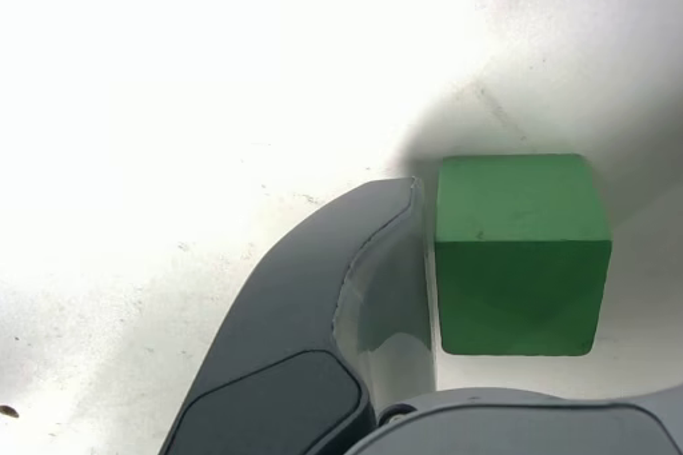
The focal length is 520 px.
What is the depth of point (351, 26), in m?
0.131
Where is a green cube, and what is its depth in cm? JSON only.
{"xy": [523, 236], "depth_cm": 11.2}
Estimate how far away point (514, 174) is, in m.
0.138
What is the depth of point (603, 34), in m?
0.128
